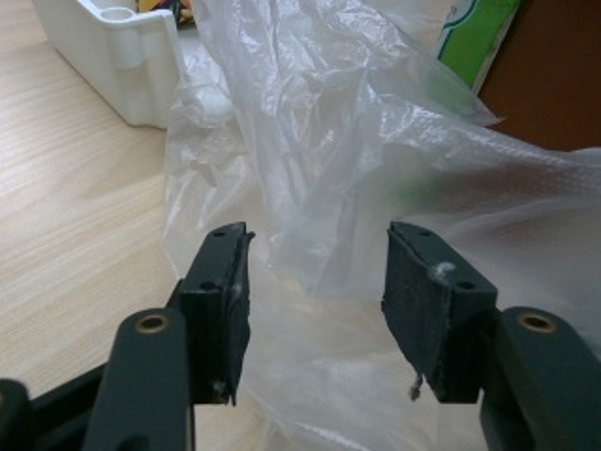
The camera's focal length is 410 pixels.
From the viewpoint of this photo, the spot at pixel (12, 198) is 21.8 cm away.
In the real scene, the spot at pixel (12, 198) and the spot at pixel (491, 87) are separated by 24.2 cm, point to point.
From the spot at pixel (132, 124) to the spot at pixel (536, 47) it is 22.9 cm.
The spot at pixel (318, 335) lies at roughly 18.4 cm from the camera.
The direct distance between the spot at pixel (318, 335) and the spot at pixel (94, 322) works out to 10.0 cm.
